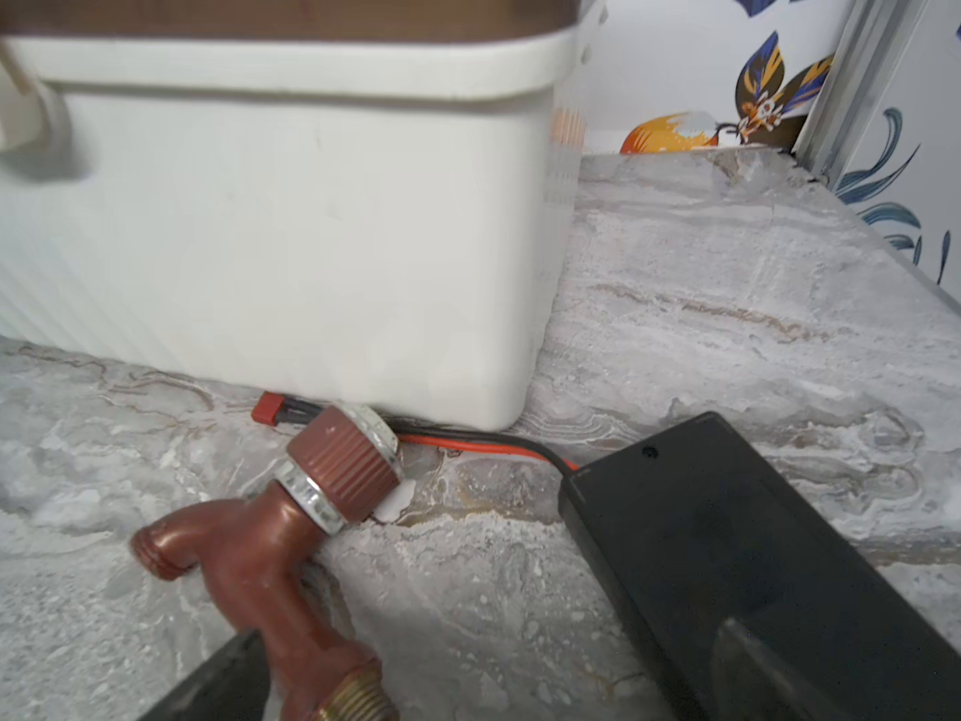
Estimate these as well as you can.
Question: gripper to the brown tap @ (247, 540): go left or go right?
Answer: left

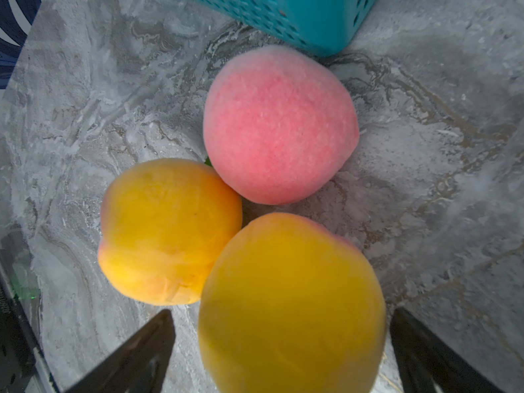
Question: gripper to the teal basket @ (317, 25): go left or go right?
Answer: right

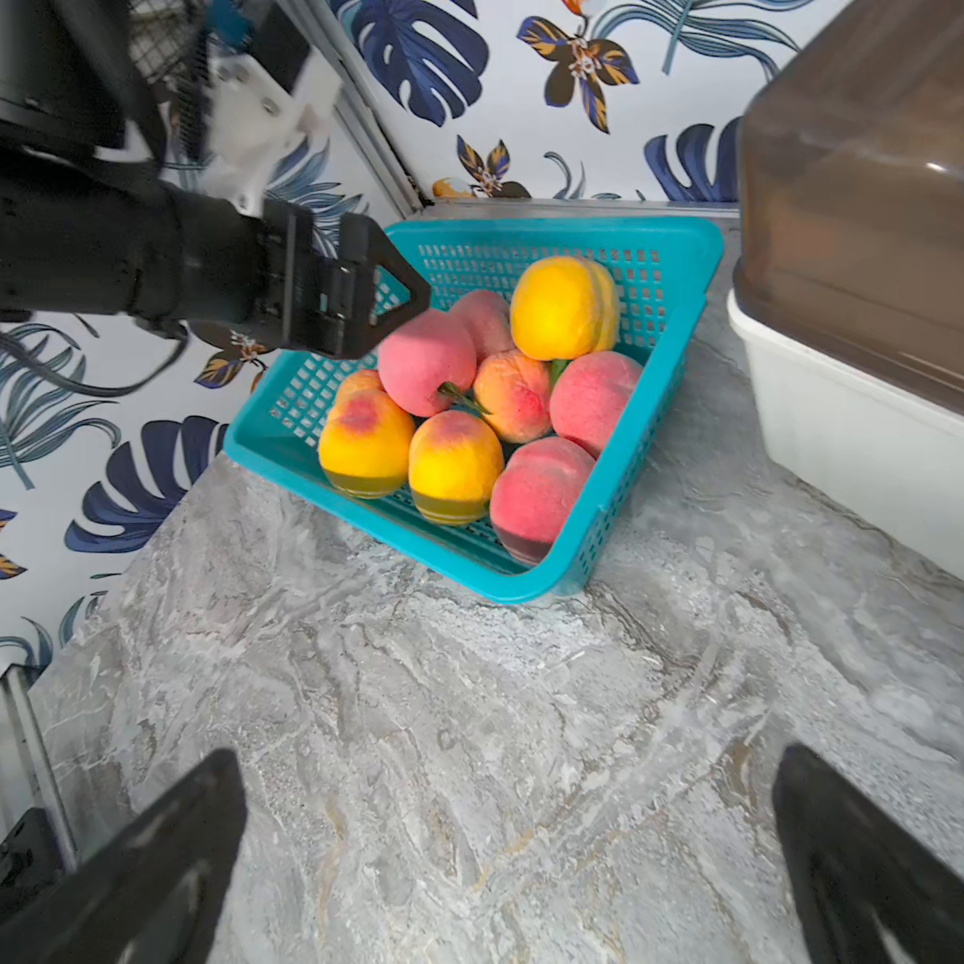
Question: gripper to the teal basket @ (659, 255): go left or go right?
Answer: right

